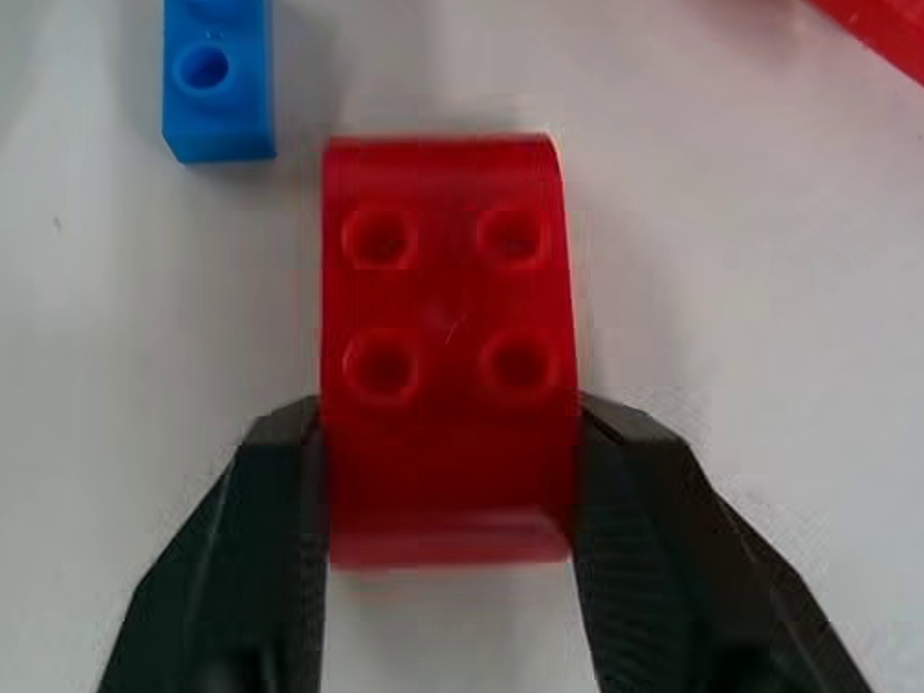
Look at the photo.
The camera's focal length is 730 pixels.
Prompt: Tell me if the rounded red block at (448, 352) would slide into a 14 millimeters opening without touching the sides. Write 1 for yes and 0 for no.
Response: 0

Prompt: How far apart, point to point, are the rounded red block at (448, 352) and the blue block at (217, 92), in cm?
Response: about 5.5 centimeters

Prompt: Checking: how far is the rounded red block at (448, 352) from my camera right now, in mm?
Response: about 85 millimeters

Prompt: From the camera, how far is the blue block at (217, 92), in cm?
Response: about 10.6 centimeters

